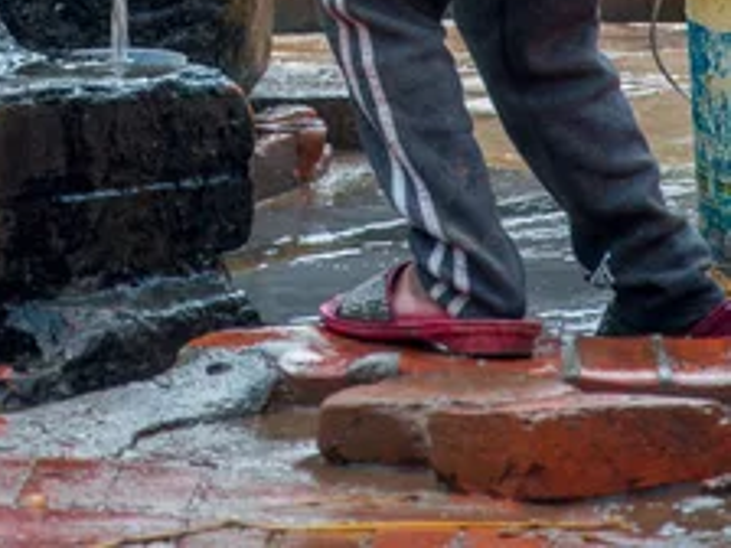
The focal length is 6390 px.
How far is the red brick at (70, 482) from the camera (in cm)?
671.1
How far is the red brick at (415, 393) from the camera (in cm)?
683.2
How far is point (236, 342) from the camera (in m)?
7.656
